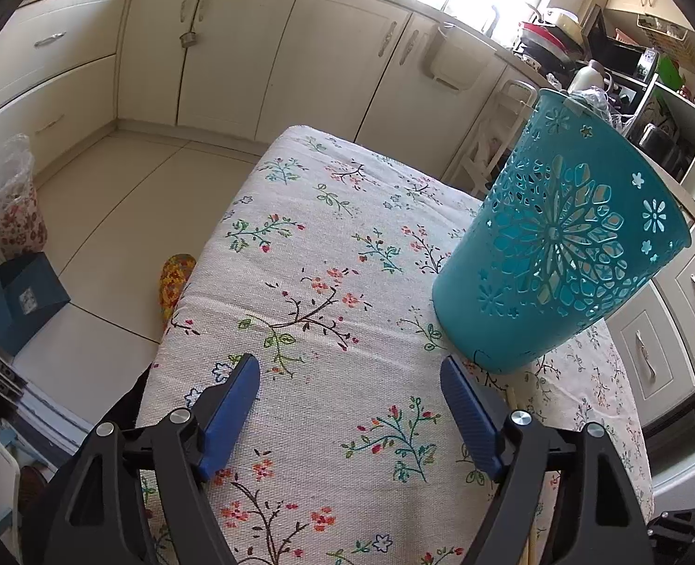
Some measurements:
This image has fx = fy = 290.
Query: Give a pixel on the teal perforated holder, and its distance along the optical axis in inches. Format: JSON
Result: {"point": [560, 242], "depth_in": 4.2}
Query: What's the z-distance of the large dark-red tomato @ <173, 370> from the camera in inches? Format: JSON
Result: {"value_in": null}
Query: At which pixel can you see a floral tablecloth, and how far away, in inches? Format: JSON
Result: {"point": [332, 307], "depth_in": 6.4}
